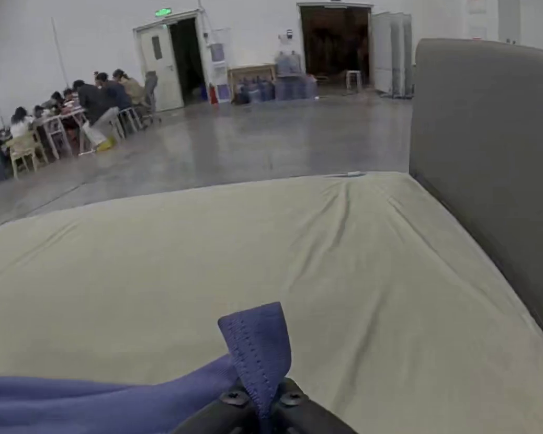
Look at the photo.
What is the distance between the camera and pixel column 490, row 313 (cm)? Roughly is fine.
around 49 centimeters

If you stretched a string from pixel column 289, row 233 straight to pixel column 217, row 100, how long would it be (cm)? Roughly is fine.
around 608 centimeters

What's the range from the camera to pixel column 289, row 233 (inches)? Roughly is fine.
around 31 inches

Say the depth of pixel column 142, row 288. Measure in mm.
around 651 millimeters

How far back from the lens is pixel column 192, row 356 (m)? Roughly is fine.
around 0.49 meters

